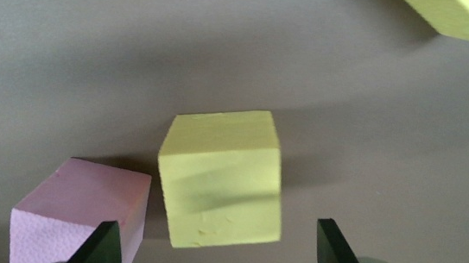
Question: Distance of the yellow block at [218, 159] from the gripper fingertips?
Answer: 3.1 centimeters

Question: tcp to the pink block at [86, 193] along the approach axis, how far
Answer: 4.2 centimeters

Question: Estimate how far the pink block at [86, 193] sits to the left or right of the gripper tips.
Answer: left: 8.4 centimeters

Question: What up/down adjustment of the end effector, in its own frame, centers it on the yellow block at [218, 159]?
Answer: up: 3.0 centimeters

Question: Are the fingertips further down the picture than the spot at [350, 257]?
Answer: no

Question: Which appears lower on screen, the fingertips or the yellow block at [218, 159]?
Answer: the fingertips

